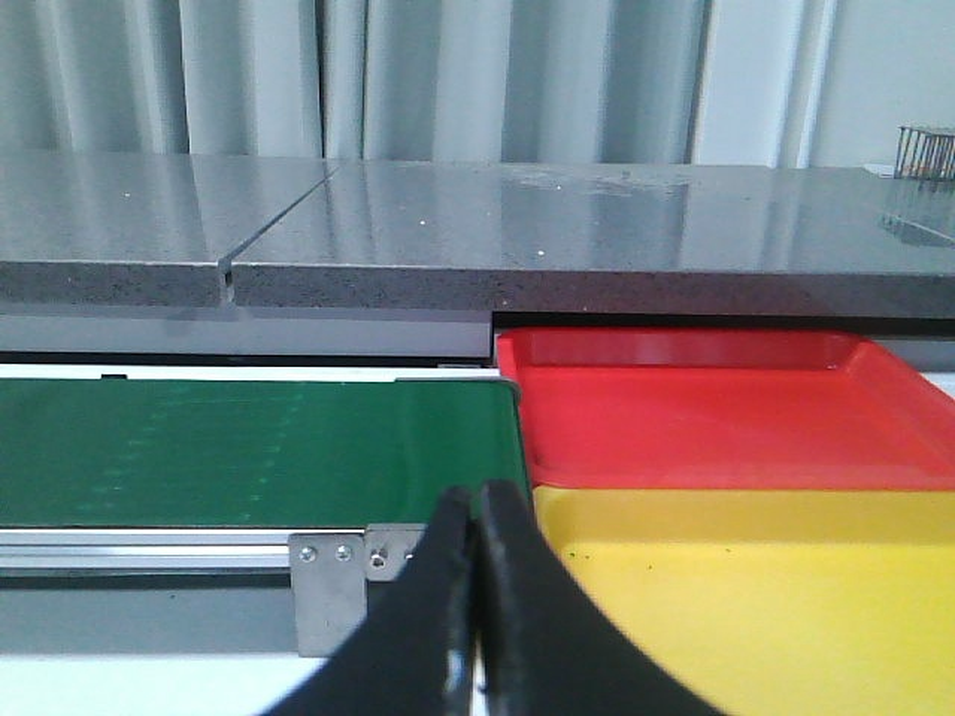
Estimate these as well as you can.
The yellow tray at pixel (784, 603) is the target. How far do I shift sideways and vertically to align?
[a] left by 15 cm; down by 19 cm [b] right by 15 cm; down by 19 cm [c] right by 15 cm; up by 19 cm [d] left by 15 cm; up by 19 cm

b

Does the TCP fall short of the yellow tray after 41 cm along its heading?
[a] No [b] Yes

a

Is the target, the green conveyor belt, left or right of where the fingers are?
[a] left [b] right

a

How far is it, along the gripper's heading, from the fingertips to the green conveyor belt?
[a] 8 cm [b] 14 cm [c] 23 cm [d] 5 cm

c

